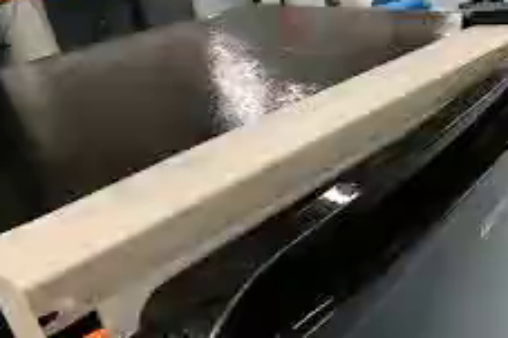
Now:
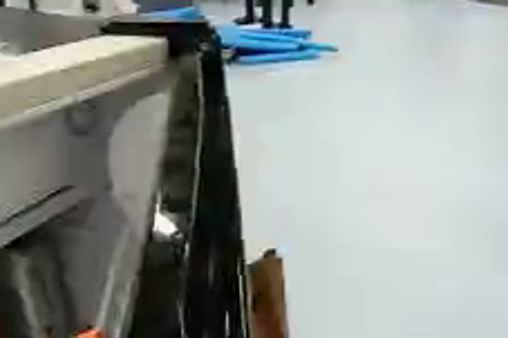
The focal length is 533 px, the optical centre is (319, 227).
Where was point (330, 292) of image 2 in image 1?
out of view
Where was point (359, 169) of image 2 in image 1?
out of view
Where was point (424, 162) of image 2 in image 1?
out of view
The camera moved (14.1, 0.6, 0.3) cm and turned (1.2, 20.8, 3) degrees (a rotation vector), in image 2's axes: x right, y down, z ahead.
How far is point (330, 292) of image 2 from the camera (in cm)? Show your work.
Same point in image 1: out of view, so can't triangulate
Estimated depth: about 145.6 cm
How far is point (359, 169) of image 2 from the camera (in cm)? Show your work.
Same point in image 1: out of view, so can't triangulate
Estimated depth: about 216.4 cm
